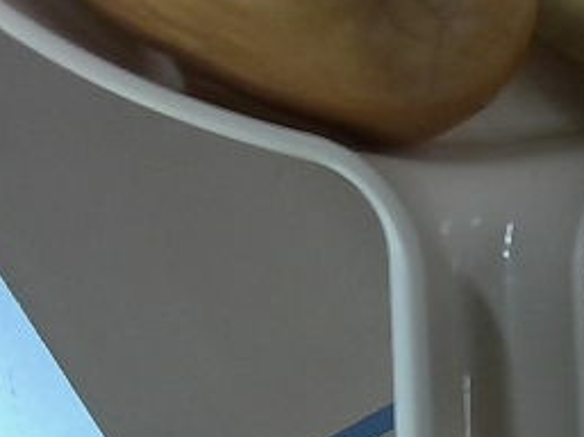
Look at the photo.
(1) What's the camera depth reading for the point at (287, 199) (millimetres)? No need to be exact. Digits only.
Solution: 435
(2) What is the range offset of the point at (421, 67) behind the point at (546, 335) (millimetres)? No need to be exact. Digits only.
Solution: 30
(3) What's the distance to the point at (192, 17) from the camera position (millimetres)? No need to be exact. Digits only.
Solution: 172
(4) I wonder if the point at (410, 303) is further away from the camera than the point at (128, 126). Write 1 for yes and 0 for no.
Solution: 0
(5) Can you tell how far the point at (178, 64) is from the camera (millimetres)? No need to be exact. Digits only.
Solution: 181
